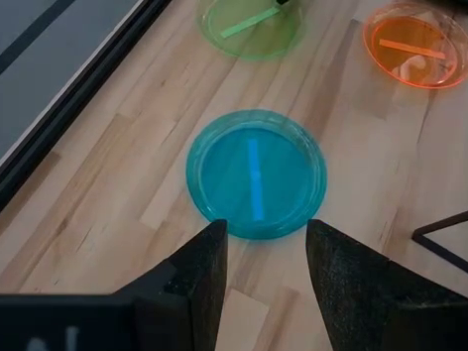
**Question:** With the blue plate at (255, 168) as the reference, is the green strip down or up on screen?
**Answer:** up

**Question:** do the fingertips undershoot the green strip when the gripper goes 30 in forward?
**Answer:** nope

